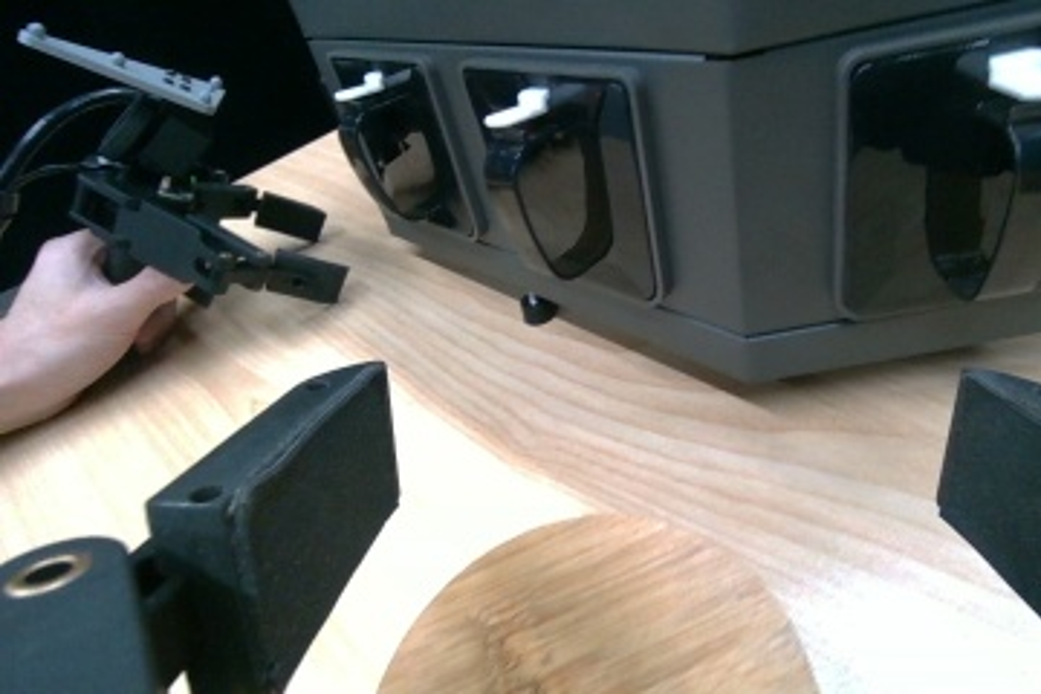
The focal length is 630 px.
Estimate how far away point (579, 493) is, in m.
0.23
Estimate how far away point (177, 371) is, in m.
0.35
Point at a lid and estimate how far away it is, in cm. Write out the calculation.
Location: (602, 608)
Edge pixels: (432, 604), (779, 604)
Size in pixels = 779 − 432 = 347 px
Actual size ≈ 5.8 cm
Depth = focal length × actual size / size in pixels = 630 × 5.8 / 347 = 10.5 cm
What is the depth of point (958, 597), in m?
0.17
